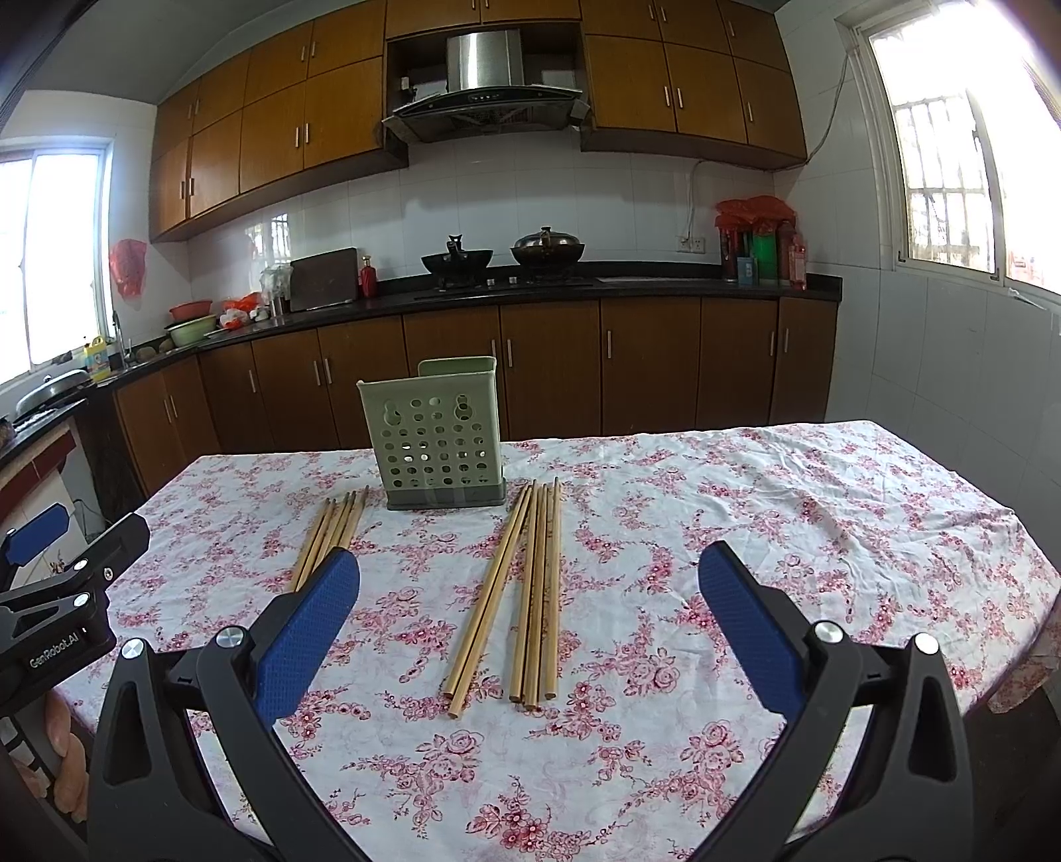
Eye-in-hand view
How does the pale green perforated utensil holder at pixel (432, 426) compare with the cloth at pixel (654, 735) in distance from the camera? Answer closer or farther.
farther
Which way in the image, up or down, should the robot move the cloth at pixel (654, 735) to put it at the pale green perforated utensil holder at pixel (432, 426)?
up
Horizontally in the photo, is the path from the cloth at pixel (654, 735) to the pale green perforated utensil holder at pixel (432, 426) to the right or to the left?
left
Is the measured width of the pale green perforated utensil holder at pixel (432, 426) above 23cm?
no
